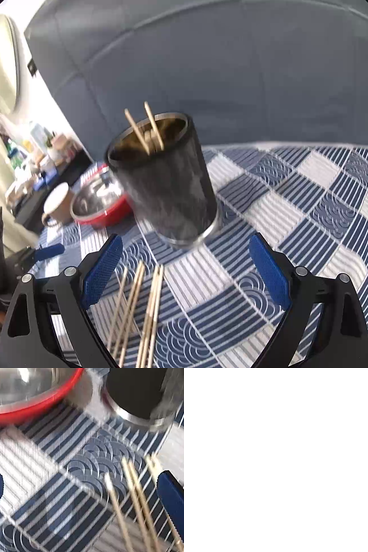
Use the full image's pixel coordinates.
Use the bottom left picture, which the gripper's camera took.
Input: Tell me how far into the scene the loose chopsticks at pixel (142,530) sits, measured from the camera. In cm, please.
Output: About 18.1 centimeters.
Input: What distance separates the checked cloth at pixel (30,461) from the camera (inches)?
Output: 7.6 inches.
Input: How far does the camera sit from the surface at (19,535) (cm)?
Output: The camera is 16.2 centimeters from the surface at (19,535).
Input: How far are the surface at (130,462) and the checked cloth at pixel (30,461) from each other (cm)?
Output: Best guess: 10.9 centimeters.
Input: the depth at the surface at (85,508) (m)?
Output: It's 0.185 meters away.
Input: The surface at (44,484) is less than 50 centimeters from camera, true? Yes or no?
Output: Yes.
